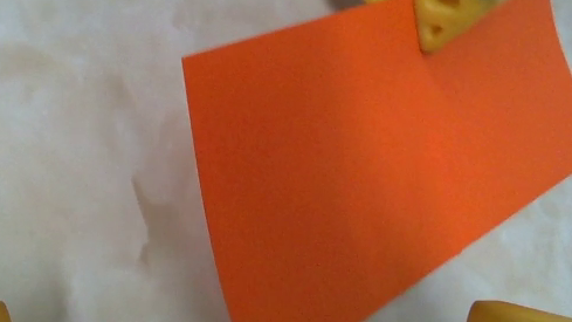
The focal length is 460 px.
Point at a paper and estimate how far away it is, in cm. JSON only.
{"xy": [358, 157], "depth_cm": 13.9}
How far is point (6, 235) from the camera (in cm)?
12.2
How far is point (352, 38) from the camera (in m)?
0.136
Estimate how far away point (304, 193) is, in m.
0.131
